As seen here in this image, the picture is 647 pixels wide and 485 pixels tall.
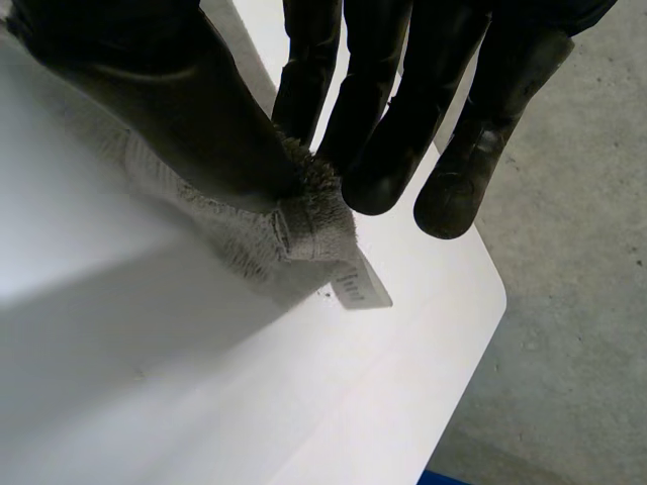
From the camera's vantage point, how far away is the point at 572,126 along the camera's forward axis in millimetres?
617

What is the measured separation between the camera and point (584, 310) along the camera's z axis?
2.275 ft

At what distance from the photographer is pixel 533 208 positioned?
68.8 centimetres

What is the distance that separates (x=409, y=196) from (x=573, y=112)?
298 millimetres

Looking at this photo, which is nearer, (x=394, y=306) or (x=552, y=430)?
(x=394, y=306)

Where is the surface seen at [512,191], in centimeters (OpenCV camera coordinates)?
(33.9, -8.4, 70.0)

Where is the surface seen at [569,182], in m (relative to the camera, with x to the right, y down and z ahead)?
(0.407, -0.093, 0.644)

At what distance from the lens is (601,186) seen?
62.1 centimetres

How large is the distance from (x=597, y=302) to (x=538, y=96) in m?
0.363

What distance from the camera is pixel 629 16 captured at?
0.541m

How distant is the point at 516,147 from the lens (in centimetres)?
67.3

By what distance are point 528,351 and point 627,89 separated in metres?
0.484

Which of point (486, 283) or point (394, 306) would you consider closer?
point (394, 306)

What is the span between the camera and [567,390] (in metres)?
0.754

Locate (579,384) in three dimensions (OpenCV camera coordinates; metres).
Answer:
(0.486, 0.272, 0.738)

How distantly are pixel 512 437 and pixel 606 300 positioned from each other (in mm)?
385

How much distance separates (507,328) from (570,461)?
303 millimetres

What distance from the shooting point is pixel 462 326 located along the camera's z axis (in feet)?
1.904

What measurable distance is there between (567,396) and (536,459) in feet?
0.613

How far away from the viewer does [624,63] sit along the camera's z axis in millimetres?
559

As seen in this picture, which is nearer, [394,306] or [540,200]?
[394,306]
